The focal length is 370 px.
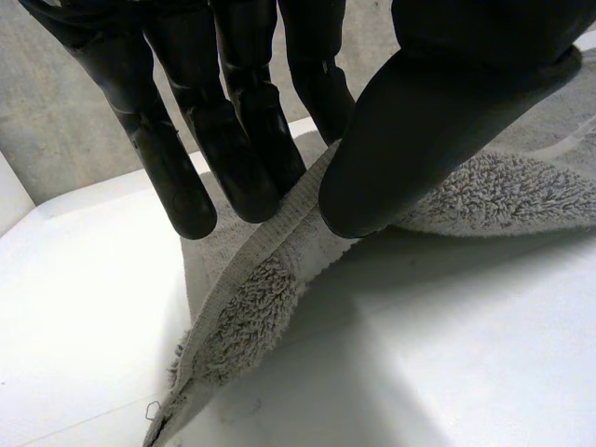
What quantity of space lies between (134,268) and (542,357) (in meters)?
0.302

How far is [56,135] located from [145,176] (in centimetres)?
16.8

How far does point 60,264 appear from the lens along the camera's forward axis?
36.5 centimetres

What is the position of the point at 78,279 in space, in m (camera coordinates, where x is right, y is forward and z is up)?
(-0.199, 0.328, -0.048)

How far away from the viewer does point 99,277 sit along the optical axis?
0.320m

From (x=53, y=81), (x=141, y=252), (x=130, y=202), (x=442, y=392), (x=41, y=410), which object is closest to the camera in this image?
(x=442, y=392)

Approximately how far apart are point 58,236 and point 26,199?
21.7 cm

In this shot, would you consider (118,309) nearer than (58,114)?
Yes

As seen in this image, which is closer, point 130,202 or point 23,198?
point 130,202

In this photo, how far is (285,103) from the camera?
666 millimetres

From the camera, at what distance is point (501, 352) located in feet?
0.623

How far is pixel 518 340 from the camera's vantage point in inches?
7.64

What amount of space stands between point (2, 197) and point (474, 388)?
0.648 metres

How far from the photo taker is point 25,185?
2.022 feet

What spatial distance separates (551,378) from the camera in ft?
0.574

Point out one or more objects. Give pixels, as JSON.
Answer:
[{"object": "towel", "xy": [250, 316]}]

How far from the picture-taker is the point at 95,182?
0.639 meters

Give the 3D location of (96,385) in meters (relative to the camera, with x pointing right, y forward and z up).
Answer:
(-0.124, 0.222, -0.097)
